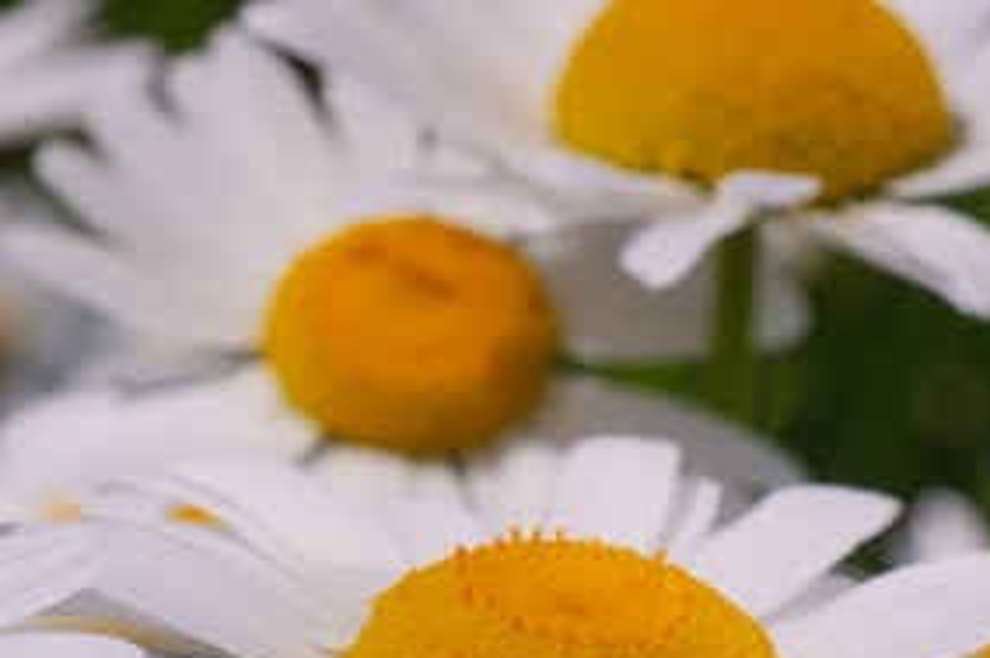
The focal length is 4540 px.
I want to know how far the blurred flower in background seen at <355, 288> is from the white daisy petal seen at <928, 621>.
About 0.050 m
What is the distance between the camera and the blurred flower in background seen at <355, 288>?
About 0.231 m
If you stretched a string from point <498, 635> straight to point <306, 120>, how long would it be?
About 0.069 m
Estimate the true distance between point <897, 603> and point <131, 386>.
About 0.057 m
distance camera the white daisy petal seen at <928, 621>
About 0.189 m
